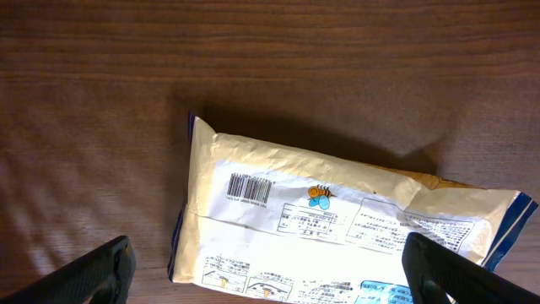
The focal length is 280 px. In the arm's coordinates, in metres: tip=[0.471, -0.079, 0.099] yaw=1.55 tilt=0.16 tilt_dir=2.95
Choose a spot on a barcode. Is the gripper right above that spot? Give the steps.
Barcode: at (248, 187)
Going straight down, the gripper lands at: (266, 174)
Gap right in the image ≈ -0.011 m
Gap up in the image ≈ -0.008 m
Image right, in the arm's axes = (cos(yaw), sin(yaw)) = (cos(1.55), sin(1.55)) = (0.021, 1.000)
Image up, in the arm's axes = (-sin(yaw), cos(yaw)) = (-1.000, 0.021)
Move = gap right * image right + gap up * image up = -0.011 * (0.021, 1.000) + (-0.008) * (-1.000, 0.021) = (0.008, -0.011) m
New position = tip + move = (0.471, -0.079) + (0.008, -0.011) = (0.479, -0.090) m
Length of the move = sqrt(0.008^2 + (-0.011)^2) = 0.014 m
Lined up (within 0.02 m)? 0.014 < 0.02, so yes
